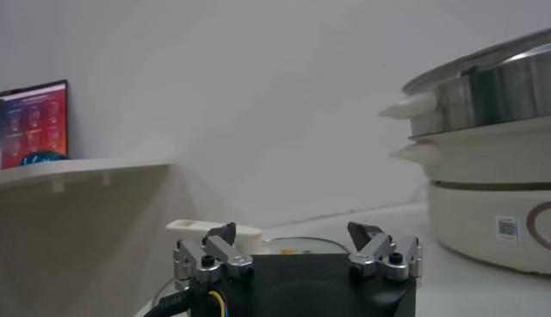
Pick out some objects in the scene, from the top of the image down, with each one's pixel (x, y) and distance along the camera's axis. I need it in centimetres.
white pan handle: [419, 104]; 33.1 cm
red framed poster: [34, 119]; 66.7 cm
white electric cooking pot: [480, 121]; 28.3 cm
white wall shelf: [58, 173]; 36.8 cm
white pan handle: [249, 239]; 40.6 cm
white electric cooking pot: [249, 239]; 40.6 cm

